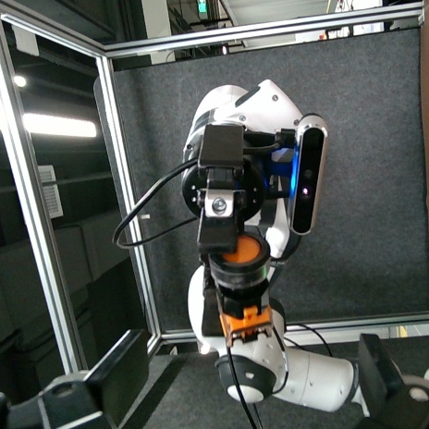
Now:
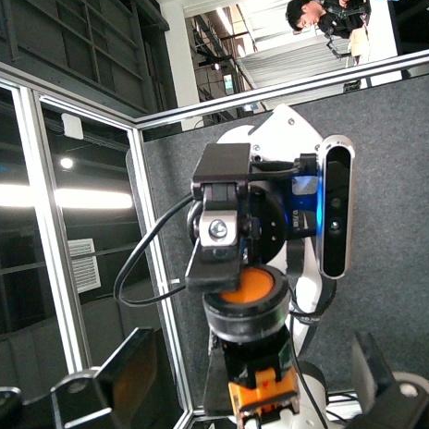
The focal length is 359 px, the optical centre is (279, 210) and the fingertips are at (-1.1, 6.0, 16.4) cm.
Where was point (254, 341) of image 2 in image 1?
[244, 288]
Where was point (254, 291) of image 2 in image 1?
[246, 254]
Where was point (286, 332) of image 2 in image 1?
[266, 282]
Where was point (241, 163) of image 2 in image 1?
[237, 148]
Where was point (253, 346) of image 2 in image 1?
[243, 291]
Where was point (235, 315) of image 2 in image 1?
[232, 271]
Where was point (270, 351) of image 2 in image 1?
[255, 295]
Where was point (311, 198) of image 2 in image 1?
[286, 165]
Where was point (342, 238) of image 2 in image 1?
[311, 202]
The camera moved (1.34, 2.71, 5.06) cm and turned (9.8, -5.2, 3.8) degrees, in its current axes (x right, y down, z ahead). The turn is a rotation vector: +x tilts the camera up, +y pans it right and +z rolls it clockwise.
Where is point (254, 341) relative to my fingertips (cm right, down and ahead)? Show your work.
Match in image 1: (244, 288)
Lens distortion: small
Corrected for the turn = (244, 288) rotated by (-9.8, 5.2, -3.8) degrees = (283, 356)
Disparity in x = 283 - 254 = 29 px
Pixels from centre = 283 - 279 = 4 px
Depth = (focal length · move right - pixels from centre · move ahead) / disparity = (359 · 1.34 - 4 · 5.06) / 29 = (481.06 - 20.24) / 29 = 460.82 / 29 = 15.9 cm
Right of the camera = (x - centre x) · depth / focal length = (254 - 279) · 15.9 / 359 = -1.1 cm
Down from the camera = (y - centre y) · depth / focal length = (341 - 210) · 15.9 / 359 = 5.8 cm
From the fingertips = (right, down, depth) - fingertips = (-1.1, 5.8, 15.9) - (-1.1, 6.0, 16.4) = (0.0, -0.2, -0.5) cm
Between the fingers? yes
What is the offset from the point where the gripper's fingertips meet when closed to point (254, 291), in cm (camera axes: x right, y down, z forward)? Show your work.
Match in image 1: (246, 254)
Lens distortion: small
Corrected for the turn = (246, 254) rotated by (-9.8, 5.2, -3.8) degrees = (283, 319)
Disparity in x = 283 - 254 = 29 px
Pixels from centre = 283 - 279 = 4 px
Depth = (focal length · move right - pixels from centre · move ahead) / disparity = (359 · 1.34 - 4 · 5.06) / 29 = (481.06 - 20.24) / 29 = 460.82 / 29 = 15.9 cm
Right of the camera = (x - centre x) · depth / focal length = (254 - 279) · 15.9 / 359 = -1.1 cm
Down from the camera = (y - centre y) · depth / focal length = (291 - 210) · 15.9 / 359 = 3.6 cm
From the fingertips = (right, down, depth) - fingertips = (-1.1, 3.6, 15.9) - (-1.1, 6.0, 16.4) = (0.0, -2.4, -0.5) cm
Between the fingers? no
